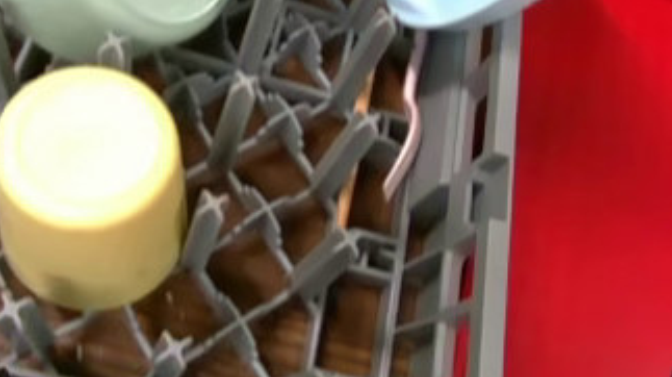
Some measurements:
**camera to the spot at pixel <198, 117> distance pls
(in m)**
0.333

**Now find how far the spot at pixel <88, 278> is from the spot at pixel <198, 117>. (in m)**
0.111

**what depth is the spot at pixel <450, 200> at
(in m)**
0.305

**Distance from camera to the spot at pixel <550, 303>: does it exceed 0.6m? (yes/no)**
no

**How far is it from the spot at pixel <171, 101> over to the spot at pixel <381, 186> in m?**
0.116

